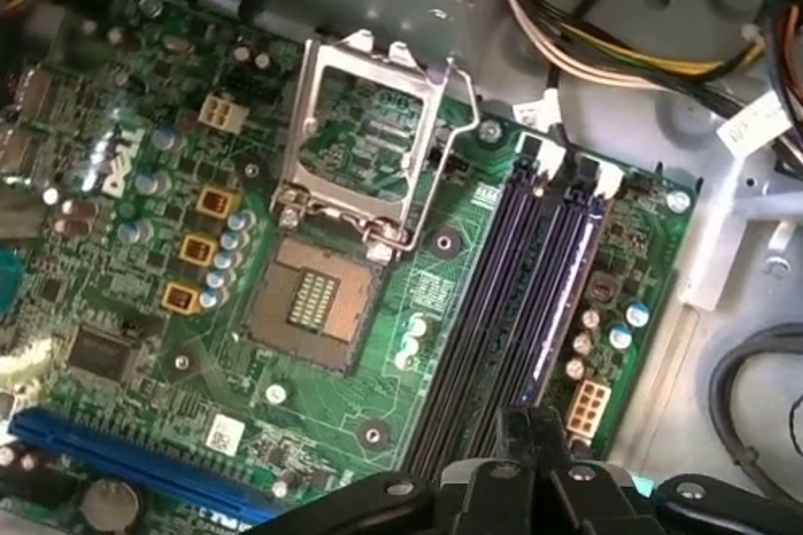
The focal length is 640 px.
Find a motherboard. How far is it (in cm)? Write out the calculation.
Position in the image: (295, 269)
Edges: (36, 227), (616, 417)
Span in the image = sqrt((616 - 36)**2 + (417 - 227)**2) = 610 px
True span ~ 22.4 cm
Distance = focal length * true span / span in the image = 640 * 22.4 / 610 = 23.5 cm
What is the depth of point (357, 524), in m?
0.095
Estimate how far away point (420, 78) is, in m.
0.205
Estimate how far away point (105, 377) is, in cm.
23.3
